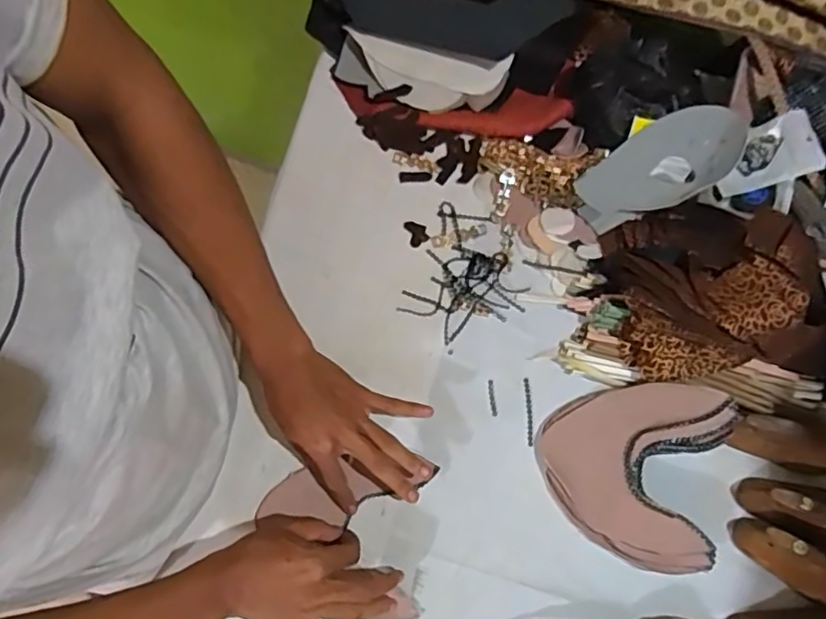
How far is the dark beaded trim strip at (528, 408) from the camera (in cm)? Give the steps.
Endpoints: (526, 377), (531, 448)
Real span: about 7.4 cm
Span in the image = sqrt((531 - 526)^2 + (448 - 377)^2) = 71 px
Focal length: about 610 px
Distance from the camera = focal length * real span / span in the image = 610 * 7.4 / 71 = 63.6 cm
